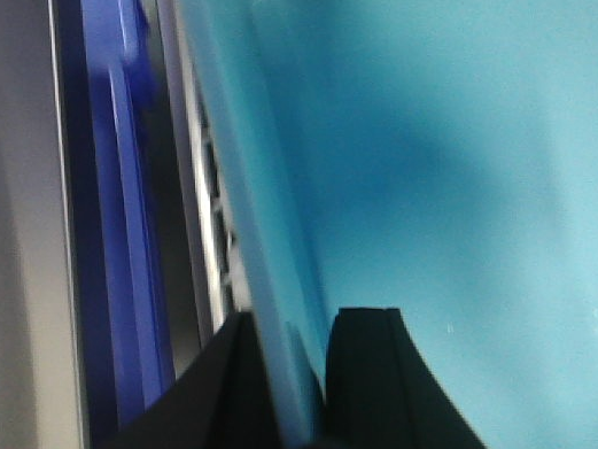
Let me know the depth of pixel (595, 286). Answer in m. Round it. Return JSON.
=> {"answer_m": 0.20}
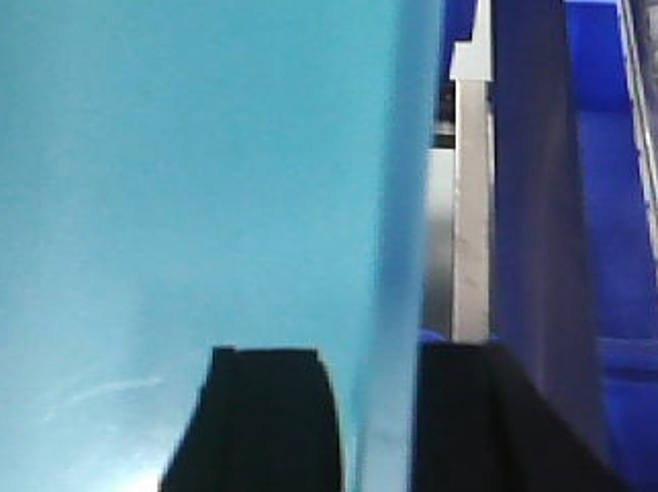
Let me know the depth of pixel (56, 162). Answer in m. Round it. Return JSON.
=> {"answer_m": 0.20}
